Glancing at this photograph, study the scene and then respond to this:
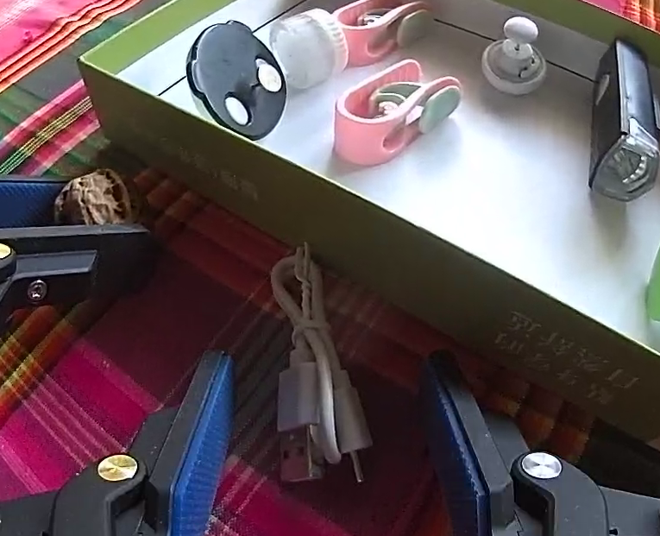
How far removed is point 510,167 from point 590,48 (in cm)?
7.5

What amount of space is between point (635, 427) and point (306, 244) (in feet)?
0.319

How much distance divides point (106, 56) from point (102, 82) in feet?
0.052

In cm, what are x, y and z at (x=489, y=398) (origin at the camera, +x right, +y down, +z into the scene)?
(3.9, 3.2, 12.4)

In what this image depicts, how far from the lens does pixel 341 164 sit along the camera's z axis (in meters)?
0.169

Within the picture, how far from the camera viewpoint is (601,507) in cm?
6.8

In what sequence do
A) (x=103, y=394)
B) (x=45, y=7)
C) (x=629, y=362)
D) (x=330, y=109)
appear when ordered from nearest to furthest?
(x=629, y=362) < (x=103, y=394) < (x=330, y=109) < (x=45, y=7)

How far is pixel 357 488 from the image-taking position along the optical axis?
11.4 cm

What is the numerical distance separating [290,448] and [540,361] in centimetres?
6.0

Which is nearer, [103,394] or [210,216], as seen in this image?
[103,394]

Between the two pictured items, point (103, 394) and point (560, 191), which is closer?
point (103, 394)

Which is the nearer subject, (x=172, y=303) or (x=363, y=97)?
(x=172, y=303)

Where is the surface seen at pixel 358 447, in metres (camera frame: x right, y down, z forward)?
(0.006, 0.039, 0.110)

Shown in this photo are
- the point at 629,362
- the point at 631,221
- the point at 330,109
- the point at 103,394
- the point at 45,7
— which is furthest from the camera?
the point at 45,7

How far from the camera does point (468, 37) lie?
21.4cm

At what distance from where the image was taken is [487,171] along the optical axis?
0.167 metres

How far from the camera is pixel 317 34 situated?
17.4 centimetres

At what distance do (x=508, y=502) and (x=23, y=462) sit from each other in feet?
0.376

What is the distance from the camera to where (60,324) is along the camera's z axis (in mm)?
138

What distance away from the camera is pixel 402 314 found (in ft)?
0.454

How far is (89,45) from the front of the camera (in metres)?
0.226

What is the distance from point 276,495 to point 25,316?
9.0cm

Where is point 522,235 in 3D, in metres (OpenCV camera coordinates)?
(0.058, -0.009, 0.152)
